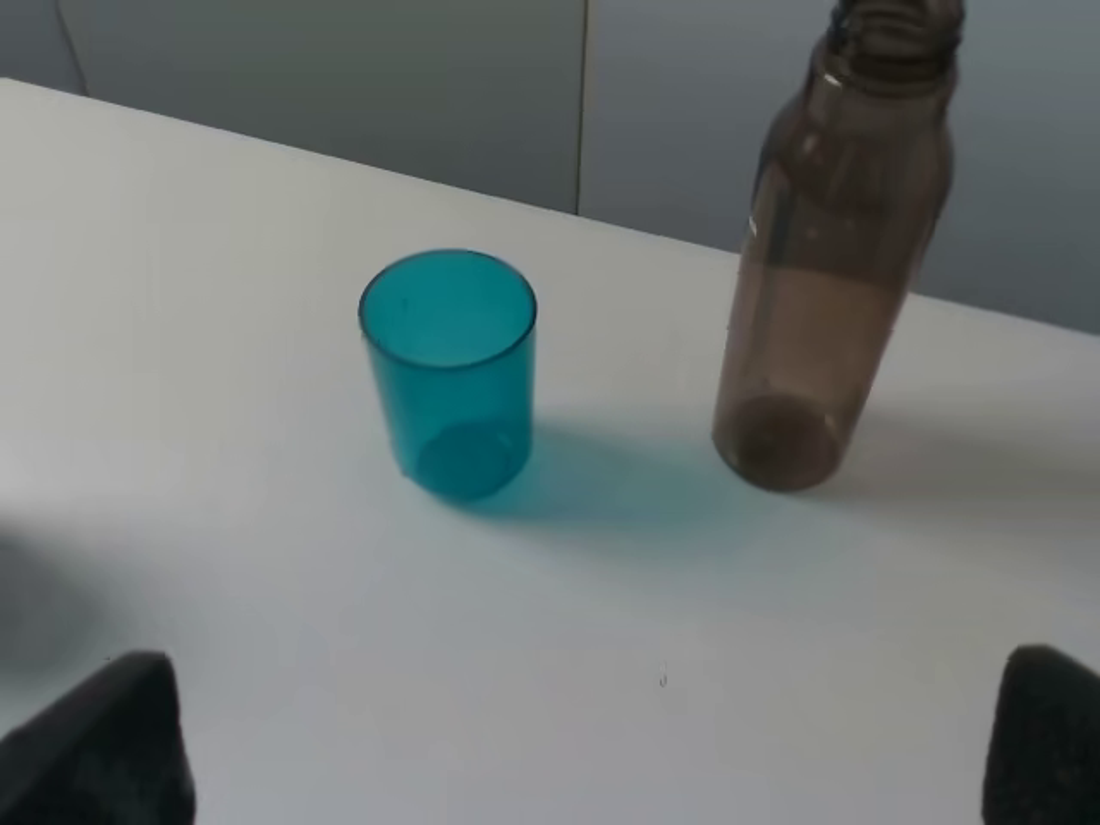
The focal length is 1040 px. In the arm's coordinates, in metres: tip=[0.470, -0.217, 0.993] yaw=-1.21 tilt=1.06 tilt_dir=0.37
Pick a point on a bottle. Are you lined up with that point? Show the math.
Bottle: pixel (836, 260)
Going straight down, the gripper lands: below the image
Offset right in the image ~ 0.098 m
Offset up in the image ~ 0.208 m
Image right, in the arm's axes = (cos(yaw), sin(yaw)) = (cos(-1.21), sin(-1.21)) = (0.353, -0.936)
Image up, in the arm's axes = (-sin(yaw), cos(yaw)) = (0.936, 0.353)
Move = offset right * image right + offset up * image up = 0.098 * (0.353, -0.936) + 0.208 * (0.936, 0.353) = (0.229, -0.018) m
Goal = tip + move = (0.470, -0.217) + (0.229, -0.018) = (0.699, -0.235) m
Distance to move = sqrt(0.229**2 + (-0.018)**2) = 0.230 m
Lined up (within 0.02 m)? 0.230 >= 0.02, so no
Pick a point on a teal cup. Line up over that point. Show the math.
Teal cup: pixel (449, 370)
Going straight down, the gripper lands: below the image
Offset right in the image ~ -0.036 m
Offset up in the image ~ 0.204 m
Image right, in the arm's axes = (cos(yaw), sin(yaw)) = (cos(-1.21), sin(-1.21)) = (0.353, -0.936)
Image up, in the arm's axes = (-sin(yaw), cos(yaw)) = (0.936, 0.353)
Move = offset right * image right + offset up * image up = -0.036 * (0.353, -0.936) + 0.204 * (0.936, 0.353) = (0.178, 0.106) m
Goal = tip + move = (0.470, -0.217) + (0.178, 0.106) = (0.648, -0.111) m
Distance to move = sqrt(0.178**2 + 0.106**2) = 0.207 m
Lined up already (within 0.02 m)? 0.207 >= 0.02, so no
